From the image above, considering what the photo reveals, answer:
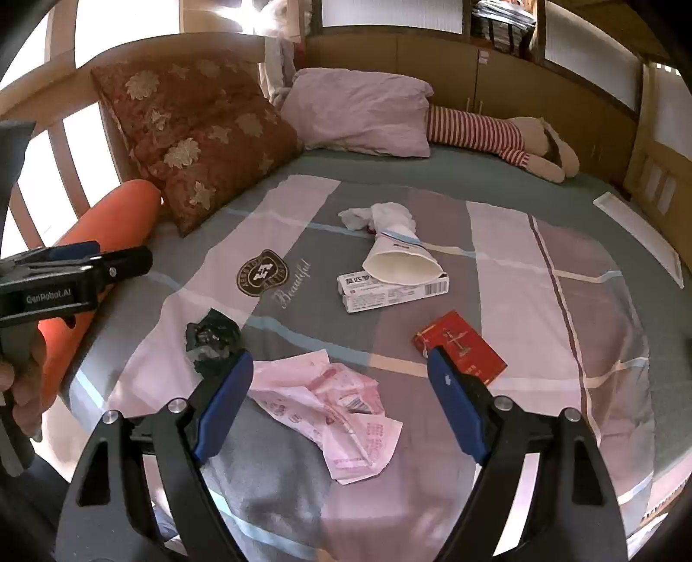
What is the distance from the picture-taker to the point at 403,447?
0.195m

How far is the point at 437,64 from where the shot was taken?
0.853m

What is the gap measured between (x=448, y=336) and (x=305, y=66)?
1.331m

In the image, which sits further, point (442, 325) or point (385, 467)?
point (442, 325)

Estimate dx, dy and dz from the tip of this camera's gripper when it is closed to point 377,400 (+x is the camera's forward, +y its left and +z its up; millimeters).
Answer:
(69, -27, -59)

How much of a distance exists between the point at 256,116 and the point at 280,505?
27.39 inches

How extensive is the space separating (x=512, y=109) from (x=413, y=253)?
121.4 cm

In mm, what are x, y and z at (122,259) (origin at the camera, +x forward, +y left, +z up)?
(115, 127, 13)

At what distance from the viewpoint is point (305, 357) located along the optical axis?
19.9 cm

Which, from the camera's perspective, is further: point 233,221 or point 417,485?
point 233,221

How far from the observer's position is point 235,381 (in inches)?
3.72

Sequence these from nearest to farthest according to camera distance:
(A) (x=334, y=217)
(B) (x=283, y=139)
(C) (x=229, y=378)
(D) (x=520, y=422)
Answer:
(D) (x=520, y=422), (C) (x=229, y=378), (A) (x=334, y=217), (B) (x=283, y=139)

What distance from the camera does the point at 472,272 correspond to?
13.71 inches

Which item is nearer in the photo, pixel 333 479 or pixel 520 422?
pixel 520 422

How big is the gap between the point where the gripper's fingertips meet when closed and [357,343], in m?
0.150

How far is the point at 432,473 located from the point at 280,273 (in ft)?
0.976

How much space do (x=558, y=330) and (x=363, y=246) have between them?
311mm

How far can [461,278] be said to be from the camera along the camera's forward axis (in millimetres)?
342

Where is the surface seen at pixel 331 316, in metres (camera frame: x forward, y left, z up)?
(0.303, 0.013, -0.040)

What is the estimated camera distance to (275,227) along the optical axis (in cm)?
43.2

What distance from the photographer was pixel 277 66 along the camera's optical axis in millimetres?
809

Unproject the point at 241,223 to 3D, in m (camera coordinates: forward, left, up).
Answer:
(0.447, 0.181, 0.104)

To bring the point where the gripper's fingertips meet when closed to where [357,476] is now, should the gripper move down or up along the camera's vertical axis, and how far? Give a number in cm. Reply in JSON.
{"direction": "down", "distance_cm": 11.5}

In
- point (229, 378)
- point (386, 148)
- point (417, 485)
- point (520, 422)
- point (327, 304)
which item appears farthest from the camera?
point (386, 148)

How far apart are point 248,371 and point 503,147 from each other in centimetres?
102.6

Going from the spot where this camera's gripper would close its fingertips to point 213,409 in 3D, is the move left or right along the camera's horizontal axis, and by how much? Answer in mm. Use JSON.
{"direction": "left", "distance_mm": 43}

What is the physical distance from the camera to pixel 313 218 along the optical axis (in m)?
0.450
